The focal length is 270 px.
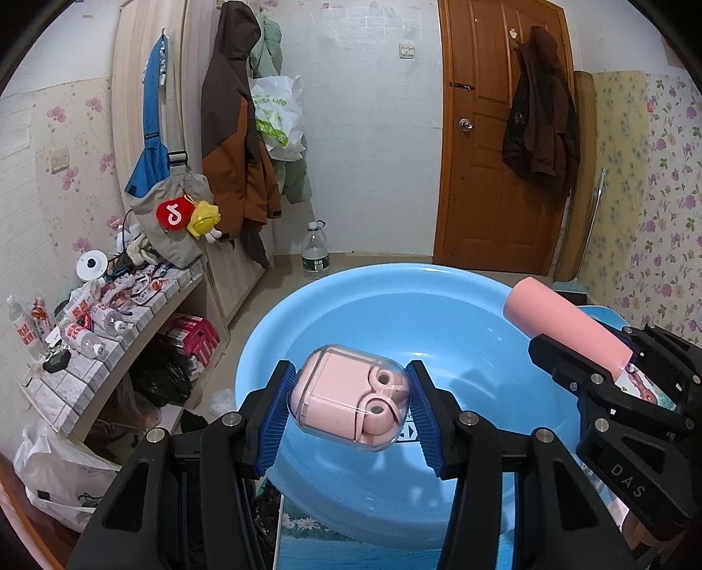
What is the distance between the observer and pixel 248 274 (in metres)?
1.273

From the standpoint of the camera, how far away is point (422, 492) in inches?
6.25

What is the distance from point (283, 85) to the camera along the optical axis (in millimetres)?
786

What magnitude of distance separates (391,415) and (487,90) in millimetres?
1641

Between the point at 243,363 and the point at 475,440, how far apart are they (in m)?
0.148

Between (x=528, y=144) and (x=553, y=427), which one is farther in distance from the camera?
(x=528, y=144)

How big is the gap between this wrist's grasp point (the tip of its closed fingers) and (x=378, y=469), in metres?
0.115

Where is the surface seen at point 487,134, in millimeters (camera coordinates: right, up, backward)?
(751, 892, -1143)

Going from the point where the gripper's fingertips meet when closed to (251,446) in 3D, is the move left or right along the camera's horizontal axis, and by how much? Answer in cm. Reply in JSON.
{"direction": "left", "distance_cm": 2.8}

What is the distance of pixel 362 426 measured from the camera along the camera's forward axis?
0.296ft

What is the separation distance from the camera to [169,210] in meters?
0.654

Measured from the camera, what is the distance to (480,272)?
158.6cm

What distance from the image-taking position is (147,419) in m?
0.637

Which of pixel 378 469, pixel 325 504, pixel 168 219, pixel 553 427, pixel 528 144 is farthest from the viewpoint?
pixel 528 144

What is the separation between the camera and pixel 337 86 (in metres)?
1.088

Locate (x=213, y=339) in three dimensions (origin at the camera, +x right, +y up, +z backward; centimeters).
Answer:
(-54.6, -16.6, -97.8)

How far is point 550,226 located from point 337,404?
74.80 inches

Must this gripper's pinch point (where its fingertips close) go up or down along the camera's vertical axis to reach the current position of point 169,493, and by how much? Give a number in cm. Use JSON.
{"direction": "down", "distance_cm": 1.7}

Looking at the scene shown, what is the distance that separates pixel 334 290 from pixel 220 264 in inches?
35.35

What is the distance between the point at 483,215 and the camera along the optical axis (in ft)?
4.609

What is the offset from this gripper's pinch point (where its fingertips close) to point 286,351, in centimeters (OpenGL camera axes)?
(-5.1, -0.8, -7.8)

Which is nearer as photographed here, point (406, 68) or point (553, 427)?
point (553, 427)

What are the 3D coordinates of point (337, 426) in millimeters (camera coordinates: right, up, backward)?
(-5, -47, -91)

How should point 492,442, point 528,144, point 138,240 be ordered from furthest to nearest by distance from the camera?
point 528,144 > point 138,240 > point 492,442

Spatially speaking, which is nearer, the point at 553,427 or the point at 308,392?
the point at 308,392

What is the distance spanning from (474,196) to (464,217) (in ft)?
0.471

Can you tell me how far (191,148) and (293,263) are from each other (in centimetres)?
103.4
